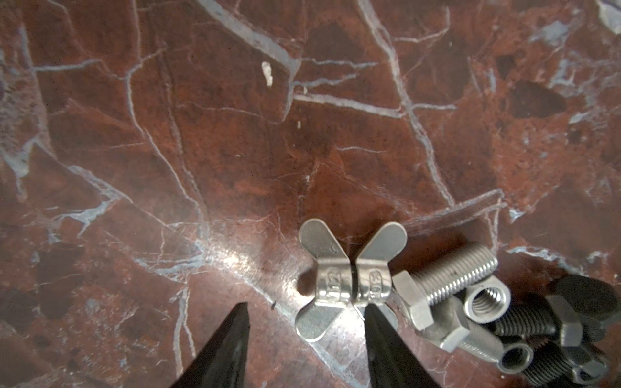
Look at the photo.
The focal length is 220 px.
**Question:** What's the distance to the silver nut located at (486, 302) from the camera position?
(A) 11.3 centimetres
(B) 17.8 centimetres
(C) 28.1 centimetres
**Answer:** (A)

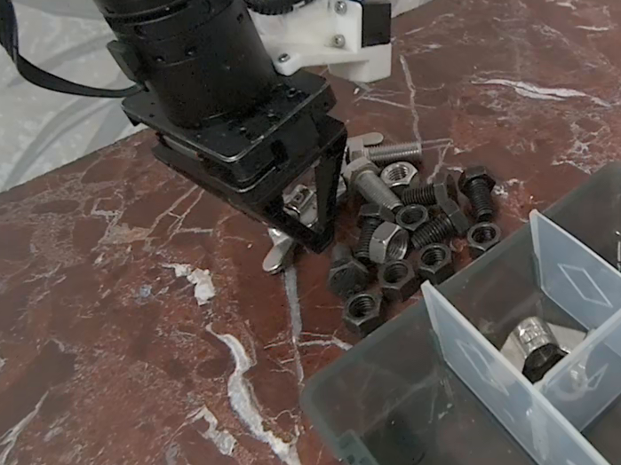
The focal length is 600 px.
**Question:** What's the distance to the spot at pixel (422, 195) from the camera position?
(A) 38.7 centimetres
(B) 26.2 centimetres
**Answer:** (A)

